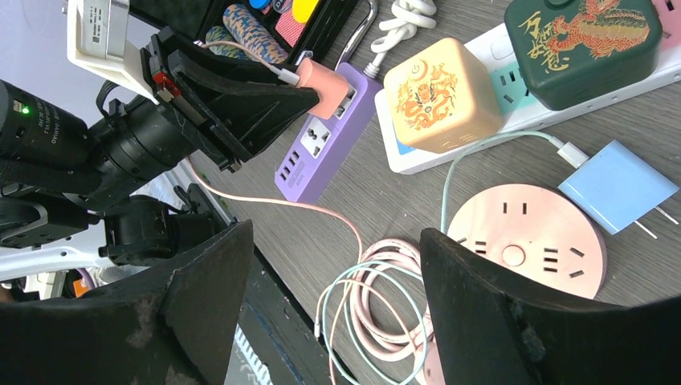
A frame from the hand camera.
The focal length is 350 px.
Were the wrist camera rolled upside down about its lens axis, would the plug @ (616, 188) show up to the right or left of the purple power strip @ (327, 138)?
left
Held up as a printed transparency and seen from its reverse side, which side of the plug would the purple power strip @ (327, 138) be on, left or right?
right
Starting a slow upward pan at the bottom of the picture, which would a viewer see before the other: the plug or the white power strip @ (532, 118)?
the plug
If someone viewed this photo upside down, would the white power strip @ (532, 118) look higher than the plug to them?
no
